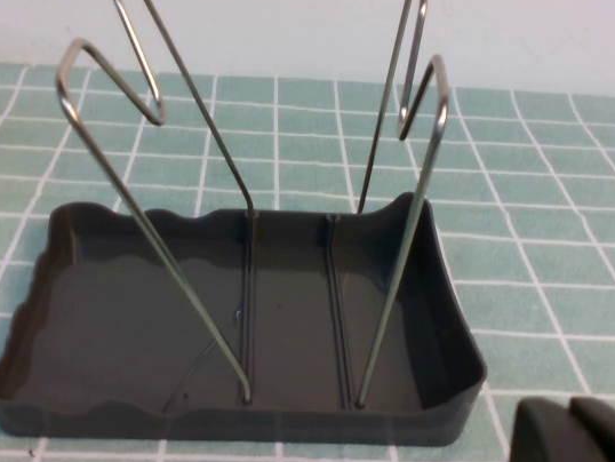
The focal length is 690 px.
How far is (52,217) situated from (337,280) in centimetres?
16.5

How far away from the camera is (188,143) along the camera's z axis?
0.510 metres

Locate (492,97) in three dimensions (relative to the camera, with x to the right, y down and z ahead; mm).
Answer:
(161, -116, 620)

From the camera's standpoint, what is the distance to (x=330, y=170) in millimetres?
510

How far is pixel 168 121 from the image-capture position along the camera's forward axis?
1.739ft

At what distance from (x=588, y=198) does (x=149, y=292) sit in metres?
0.324

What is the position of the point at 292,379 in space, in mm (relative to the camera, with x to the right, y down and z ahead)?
(-8, 75, 346)

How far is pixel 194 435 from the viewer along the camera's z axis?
298 mm

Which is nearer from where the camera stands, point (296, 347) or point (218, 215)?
point (296, 347)

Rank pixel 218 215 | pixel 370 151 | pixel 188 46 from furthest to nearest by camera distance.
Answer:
pixel 188 46, pixel 370 151, pixel 218 215

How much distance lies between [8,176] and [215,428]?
245 mm

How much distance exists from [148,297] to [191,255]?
46 millimetres

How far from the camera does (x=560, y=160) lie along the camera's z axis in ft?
1.804

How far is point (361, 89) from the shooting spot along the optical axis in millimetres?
614

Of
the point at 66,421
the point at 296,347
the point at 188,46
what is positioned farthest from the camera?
the point at 188,46

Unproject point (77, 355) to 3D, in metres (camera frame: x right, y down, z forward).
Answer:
(-0.112, 0.060, 0.332)

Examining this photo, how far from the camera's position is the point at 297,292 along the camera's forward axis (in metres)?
0.397

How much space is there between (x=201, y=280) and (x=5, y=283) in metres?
0.104

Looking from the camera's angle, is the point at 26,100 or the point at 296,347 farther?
the point at 26,100

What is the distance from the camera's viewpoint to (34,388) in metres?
0.313

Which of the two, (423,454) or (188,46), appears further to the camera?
(188,46)

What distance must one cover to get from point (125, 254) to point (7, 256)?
0.207 ft

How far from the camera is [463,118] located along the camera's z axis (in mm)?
588
